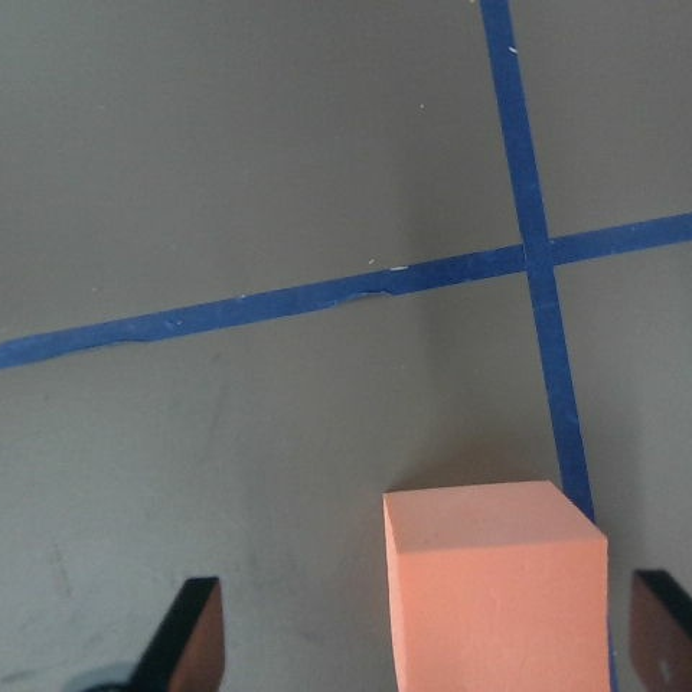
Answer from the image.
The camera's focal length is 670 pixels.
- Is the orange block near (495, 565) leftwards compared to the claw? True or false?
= False.
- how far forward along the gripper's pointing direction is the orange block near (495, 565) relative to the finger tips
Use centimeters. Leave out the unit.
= 2.5
